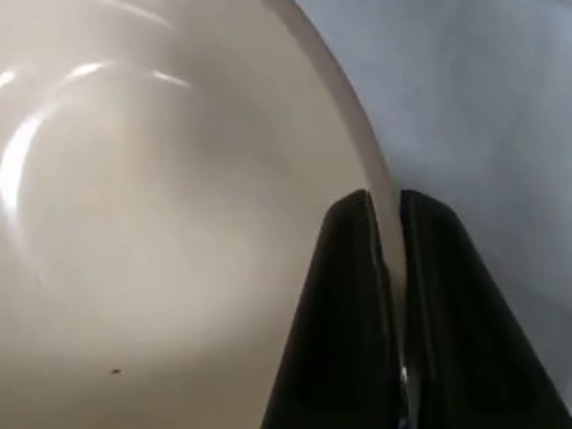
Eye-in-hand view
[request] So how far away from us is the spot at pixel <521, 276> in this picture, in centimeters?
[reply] 65.0 centimeters
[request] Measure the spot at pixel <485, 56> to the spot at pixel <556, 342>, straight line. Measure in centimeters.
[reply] 29.3 centimeters
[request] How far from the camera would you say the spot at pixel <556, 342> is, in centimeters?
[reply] 64.8 centimeters
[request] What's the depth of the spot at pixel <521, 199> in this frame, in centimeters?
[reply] 64.5 centimeters
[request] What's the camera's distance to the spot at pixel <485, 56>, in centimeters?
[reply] 64.0 centimeters
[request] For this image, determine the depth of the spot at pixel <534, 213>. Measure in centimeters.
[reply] 64.4 centimeters
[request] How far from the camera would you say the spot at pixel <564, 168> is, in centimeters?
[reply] 63.4 centimeters
